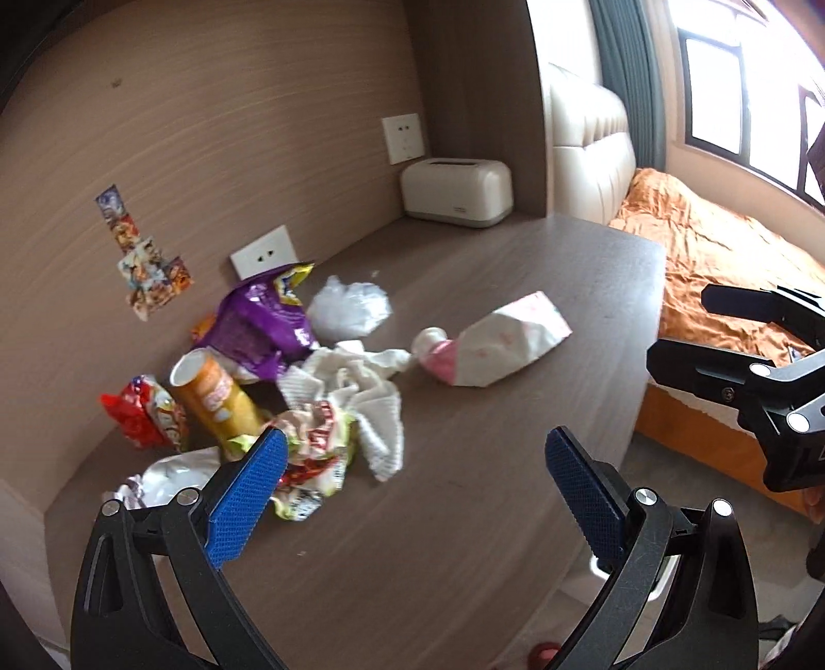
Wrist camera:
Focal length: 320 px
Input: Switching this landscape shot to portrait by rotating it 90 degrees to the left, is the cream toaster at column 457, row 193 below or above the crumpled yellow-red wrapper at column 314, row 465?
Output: above
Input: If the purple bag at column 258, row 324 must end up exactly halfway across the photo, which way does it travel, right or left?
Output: right
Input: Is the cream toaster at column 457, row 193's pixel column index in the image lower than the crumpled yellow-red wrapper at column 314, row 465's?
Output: no
